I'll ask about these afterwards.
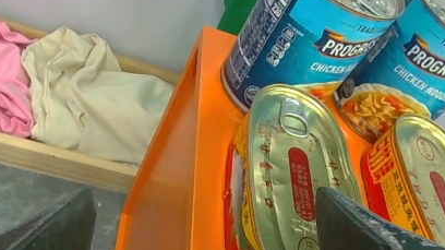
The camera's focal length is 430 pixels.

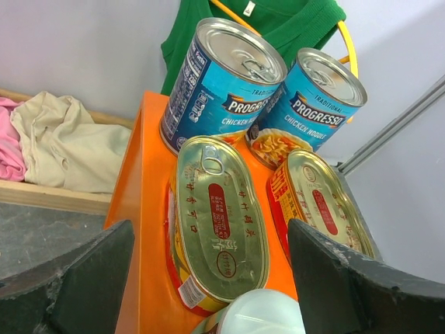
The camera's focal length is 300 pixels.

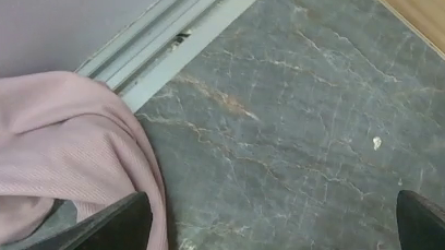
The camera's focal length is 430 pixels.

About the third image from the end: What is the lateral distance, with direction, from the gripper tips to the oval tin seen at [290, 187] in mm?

right by 48

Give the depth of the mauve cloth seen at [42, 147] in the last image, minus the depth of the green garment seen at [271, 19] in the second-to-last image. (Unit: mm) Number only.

-140

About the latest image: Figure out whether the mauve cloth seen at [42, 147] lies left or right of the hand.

left

